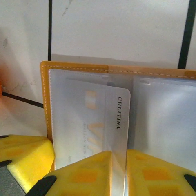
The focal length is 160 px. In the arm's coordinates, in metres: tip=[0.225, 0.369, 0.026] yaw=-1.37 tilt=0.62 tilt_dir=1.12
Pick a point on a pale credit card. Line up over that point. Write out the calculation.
Pale credit card: pixel (107, 118)
Spot straight below the gripper: (123, 154)
Gap right in the picture ≈ -0.011 m
Gap up in the picture ≈ 0.022 m
Picture right, in the arm's axes = (cos(yaw), sin(yaw)) = (cos(-1.37), sin(-1.37)) = (0.199, -0.980)
Picture up, in the arm's axes = (-sin(yaw), cos(yaw)) = (0.980, 0.199)
Move = gap right * picture right + gap up * picture up = -0.011 * (0.199, -0.980) + 0.022 * (0.980, 0.199) = (0.019, 0.015) m
New position = tip + move = (0.225, 0.369) + (0.019, 0.015) = (0.244, 0.384) m
Length of the move = sqrt(0.019^2 + 0.015^2) = 0.024 m
Lined up before the move (within 0.02 m)? 0.024 >= 0.02, so no
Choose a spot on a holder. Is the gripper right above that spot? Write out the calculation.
Holder: pixel (87, 67)
Spot straight below the gripper: (123, 154)
Gap right in the picture ≈ -0.028 m
Gap up in the picture ≈ 0.054 m
Picture right, in the arm's axes = (cos(yaw), sin(yaw)) = (cos(-1.37), sin(-1.37)) = (0.199, -0.980)
Picture up, in the arm's axes = (-sin(yaw), cos(yaw)) = (0.980, 0.199)
Move = gap right * picture right + gap up * picture up = -0.028 * (0.199, -0.980) + 0.054 * (0.980, 0.199) = (0.047, 0.038) m
New position = tip + move = (0.225, 0.369) + (0.047, 0.038) = (0.272, 0.407) m
Length of the move = sqrt(0.047^2 + 0.038^2) = 0.060 m
Lined up (within 0.02 m)? 0.060 >= 0.02, so no
